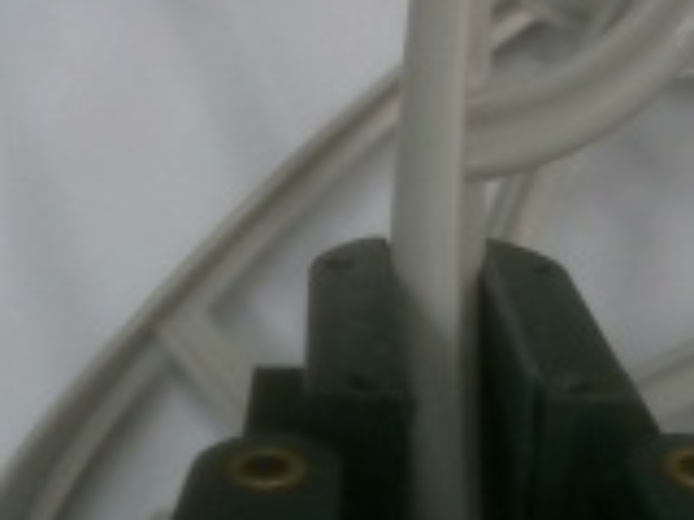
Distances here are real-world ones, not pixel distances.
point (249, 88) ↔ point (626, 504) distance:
0.164 m
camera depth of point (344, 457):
0.076 m
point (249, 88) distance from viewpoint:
0.218 m
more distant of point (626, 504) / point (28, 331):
Point (28, 331)
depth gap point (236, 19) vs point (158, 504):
0.032 m
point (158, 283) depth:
0.207 m
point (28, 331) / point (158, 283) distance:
0.031 m
